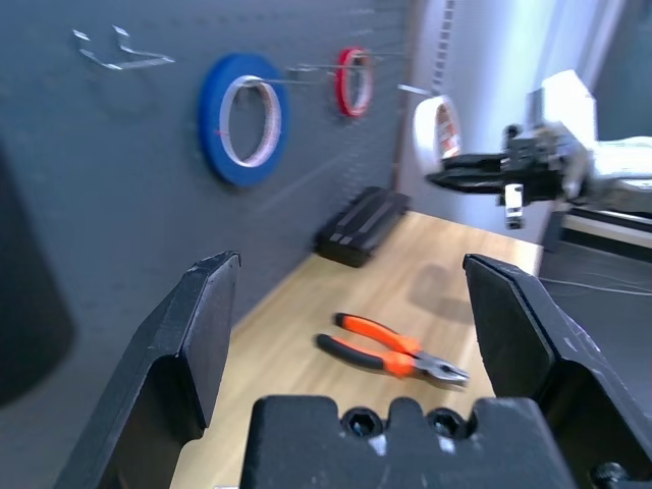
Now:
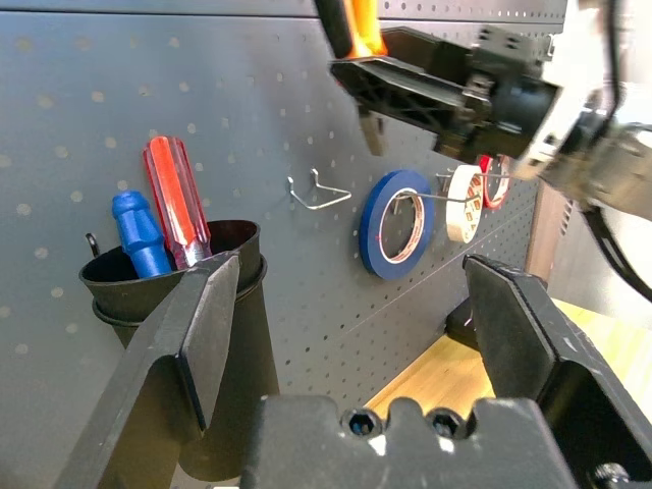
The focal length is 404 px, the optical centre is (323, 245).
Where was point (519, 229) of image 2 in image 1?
[382, 146]
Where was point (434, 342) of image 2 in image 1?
[302, 261]
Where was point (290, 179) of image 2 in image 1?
[79, 34]
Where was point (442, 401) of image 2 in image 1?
[312, 316]
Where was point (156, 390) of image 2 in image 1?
on the gripper
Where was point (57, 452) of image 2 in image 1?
out of view
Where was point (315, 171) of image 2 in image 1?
[122, 32]
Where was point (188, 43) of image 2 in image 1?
out of view
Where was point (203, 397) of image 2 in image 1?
on the gripper
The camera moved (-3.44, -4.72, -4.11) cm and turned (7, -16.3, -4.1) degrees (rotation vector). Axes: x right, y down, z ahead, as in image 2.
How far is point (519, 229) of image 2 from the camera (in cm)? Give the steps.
Same point in image 1: (382, 146)
Lens distortion: small
Without the rotation = (382, 146) rotated by (-7, 16.3, 4.1) degrees = (511, 200)
Disparity in y = 200 - 229 = -29 px
Pixels from centre = 200 - 245 = -45 px
Depth = (focal length * move down - pixels from centre * move ahead) / disparity = (404 * (-4.72) - (-45) * (-4.11)) / (-29) = (-1906.88 - 184.95) / (-29) = -2091.83 / (-29) = 72.1 cm
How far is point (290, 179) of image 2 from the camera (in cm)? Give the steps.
Same point in image 1: (79, 34)
Lens distortion: small
Without the rotation = (79, 34) rotated by (-7, 16.3, 4.1) degrees = (235, 102)
Disparity in y = 102 - 179 = -77 px
Pixels from centre = 102 - 245 = -143 px
Depth = (focal length * move down - pixels from centre * move ahead) / disparity = (404 * (-4.72) - (-143) * (-4.11)) / (-77) = (-1906.88 - 587.73) / (-77) = -2494.61 / (-77) = 32.4 cm
